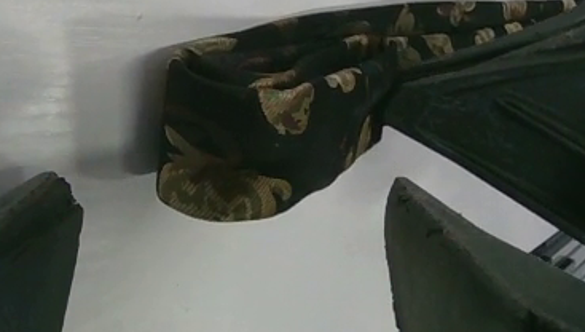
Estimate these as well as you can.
Q: Estimate depth: the spot at (349, 7). [inches] Tell me briefly.
A: Around 9.0in.
Q: Find the distance between the spot at (442, 66) and the camera. [inches] Answer in a sentence.
A: It's about 8.6in away.
Q: The spot at (0, 147) or the spot at (359, 102), farther from camera? Answer in a sentence.
A: The farther one is the spot at (359, 102).
Q: What's the depth to the spot at (117, 248) (inches)? Answer in a sentence.
A: It's roughly 7.0in from the lens.
Q: Give the depth of the spot at (268, 128) relative to the camera. [inches] Tell me briefly.
A: Depth: 6.2in.
Q: What's the distance to the spot at (214, 110) from the camera position (inches)? Tell me briefly.
A: 6.3in from the camera.
Q: The spot at (214, 110) and the spot at (268, 128): distance (inches)? Answer in a sentence.
A: It comes to 0.5in.
